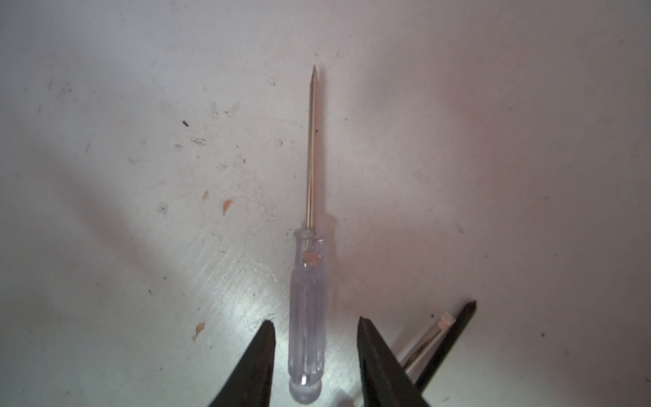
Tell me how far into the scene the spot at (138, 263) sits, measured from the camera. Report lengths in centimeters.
12.4 cm.
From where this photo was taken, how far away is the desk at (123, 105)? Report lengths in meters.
0.123 m.
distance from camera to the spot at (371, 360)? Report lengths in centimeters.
7.4 cm.
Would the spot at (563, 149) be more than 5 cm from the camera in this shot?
Yep.
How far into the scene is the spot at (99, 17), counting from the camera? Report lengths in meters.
0.123 m.
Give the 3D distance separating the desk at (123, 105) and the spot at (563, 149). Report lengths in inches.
8.7 in.
